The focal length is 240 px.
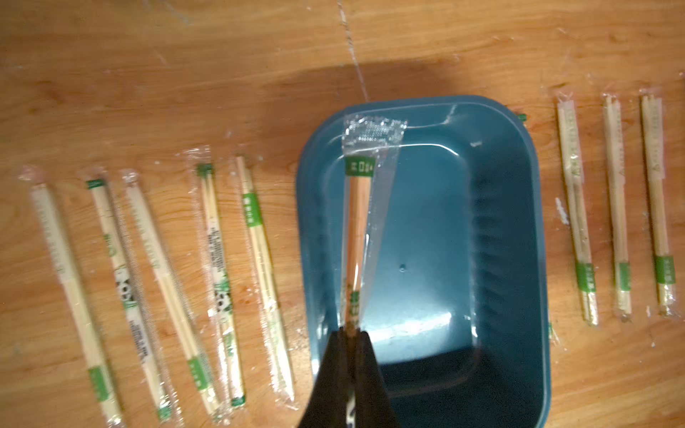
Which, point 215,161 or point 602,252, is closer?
point 215,161

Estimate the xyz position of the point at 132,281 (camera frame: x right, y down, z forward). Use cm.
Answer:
(-18.5, 6.0, 20.8)

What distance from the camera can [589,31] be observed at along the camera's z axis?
0.749 ft

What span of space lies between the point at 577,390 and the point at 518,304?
160 mm

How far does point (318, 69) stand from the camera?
0.21 m

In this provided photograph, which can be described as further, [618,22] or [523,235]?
[618,22]

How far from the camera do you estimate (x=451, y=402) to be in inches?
8.44

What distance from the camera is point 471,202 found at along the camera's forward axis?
222 mm

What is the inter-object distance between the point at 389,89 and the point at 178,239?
0.736 feet

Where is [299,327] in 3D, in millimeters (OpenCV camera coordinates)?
(-43, 104, 221)

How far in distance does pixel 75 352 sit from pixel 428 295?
314mm

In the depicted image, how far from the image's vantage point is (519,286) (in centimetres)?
18.7

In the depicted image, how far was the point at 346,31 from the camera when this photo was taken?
212 millimetres

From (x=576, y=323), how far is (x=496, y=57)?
0.849ft

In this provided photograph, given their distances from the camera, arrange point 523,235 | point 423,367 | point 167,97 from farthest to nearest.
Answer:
point 423,367 → point 167,97 → point 523,235

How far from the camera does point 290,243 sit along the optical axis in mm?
218

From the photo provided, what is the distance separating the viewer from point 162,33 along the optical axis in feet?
0.66
